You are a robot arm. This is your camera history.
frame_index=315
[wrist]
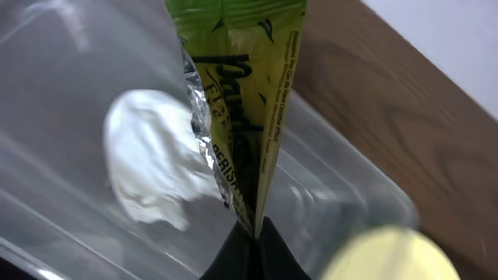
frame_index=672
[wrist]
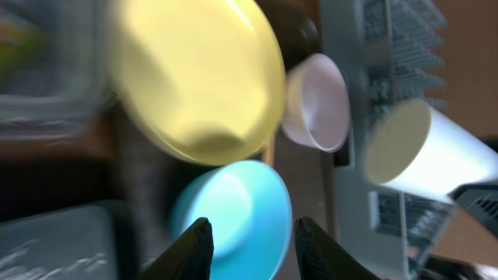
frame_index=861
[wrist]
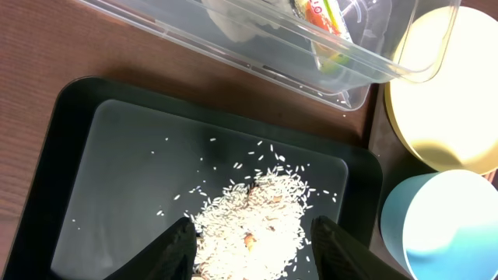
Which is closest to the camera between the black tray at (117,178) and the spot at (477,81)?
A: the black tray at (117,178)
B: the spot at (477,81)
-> A
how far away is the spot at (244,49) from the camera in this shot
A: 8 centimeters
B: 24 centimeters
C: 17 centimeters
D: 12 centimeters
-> B
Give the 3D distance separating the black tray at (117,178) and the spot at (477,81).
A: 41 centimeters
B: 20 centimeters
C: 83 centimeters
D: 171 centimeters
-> A
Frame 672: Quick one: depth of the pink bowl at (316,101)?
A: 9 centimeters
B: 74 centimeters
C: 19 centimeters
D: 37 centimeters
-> D
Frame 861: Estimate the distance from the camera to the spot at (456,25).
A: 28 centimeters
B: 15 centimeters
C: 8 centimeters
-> A
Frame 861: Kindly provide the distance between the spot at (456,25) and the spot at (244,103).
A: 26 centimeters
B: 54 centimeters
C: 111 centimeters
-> A
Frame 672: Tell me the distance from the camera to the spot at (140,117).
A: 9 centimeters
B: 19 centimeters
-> B
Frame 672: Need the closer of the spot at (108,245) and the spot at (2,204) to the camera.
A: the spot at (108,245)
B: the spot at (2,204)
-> B
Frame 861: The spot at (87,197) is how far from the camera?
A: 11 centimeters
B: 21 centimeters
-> B
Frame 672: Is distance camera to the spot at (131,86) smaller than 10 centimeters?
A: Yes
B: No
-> B
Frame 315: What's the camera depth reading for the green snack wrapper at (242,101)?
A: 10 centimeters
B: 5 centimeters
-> A
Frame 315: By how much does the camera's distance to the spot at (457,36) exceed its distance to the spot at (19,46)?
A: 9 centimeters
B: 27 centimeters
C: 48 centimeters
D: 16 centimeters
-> A
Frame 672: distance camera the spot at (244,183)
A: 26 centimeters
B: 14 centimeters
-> A
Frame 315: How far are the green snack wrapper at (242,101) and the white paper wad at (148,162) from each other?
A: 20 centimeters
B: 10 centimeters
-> B
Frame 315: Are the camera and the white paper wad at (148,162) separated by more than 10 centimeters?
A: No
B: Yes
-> B
